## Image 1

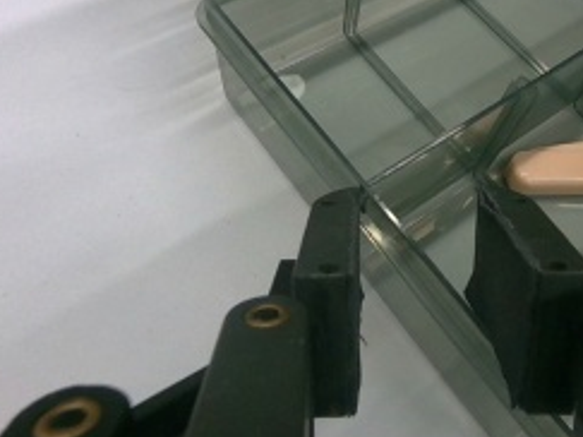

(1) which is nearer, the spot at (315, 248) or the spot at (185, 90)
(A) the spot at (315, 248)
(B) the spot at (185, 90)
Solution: A
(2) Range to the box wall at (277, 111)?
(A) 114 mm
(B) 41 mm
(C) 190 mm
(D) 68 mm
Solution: A
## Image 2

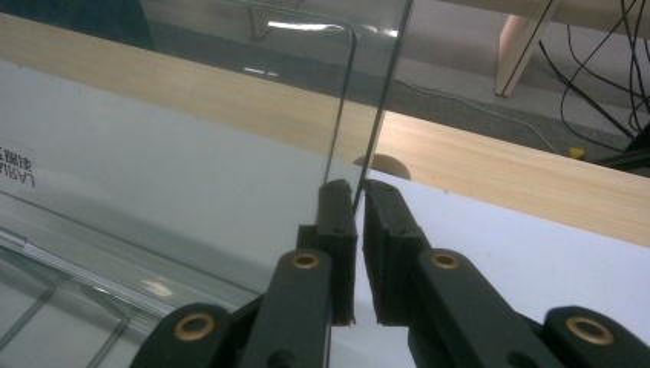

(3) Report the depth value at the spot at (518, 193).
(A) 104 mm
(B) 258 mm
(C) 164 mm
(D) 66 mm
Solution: B
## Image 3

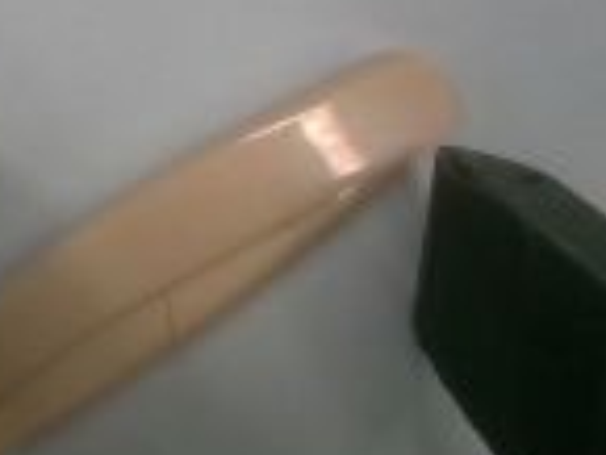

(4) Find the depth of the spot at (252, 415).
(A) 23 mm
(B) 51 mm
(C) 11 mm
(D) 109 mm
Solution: D
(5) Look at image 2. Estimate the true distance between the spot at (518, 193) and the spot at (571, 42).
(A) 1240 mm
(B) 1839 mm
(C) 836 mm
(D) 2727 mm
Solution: B
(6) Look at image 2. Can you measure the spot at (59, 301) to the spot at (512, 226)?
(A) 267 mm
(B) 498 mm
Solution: A
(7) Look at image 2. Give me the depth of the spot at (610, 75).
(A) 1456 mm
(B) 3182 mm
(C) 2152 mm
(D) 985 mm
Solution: A
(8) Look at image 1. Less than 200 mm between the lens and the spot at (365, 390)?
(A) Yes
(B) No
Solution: A
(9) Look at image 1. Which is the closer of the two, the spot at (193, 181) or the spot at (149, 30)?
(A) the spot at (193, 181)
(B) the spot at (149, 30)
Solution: A
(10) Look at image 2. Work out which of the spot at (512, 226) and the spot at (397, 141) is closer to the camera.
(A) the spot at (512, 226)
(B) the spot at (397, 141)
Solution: A
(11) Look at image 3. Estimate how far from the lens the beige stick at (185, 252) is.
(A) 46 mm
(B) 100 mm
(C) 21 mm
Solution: B
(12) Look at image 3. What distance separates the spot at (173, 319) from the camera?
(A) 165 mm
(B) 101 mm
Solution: B
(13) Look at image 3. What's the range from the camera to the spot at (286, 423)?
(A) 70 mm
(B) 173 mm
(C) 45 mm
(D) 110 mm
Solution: D
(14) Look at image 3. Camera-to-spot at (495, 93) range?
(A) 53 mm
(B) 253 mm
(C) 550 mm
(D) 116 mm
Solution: D
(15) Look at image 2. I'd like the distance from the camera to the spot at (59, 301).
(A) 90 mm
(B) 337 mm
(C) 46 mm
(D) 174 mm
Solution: D
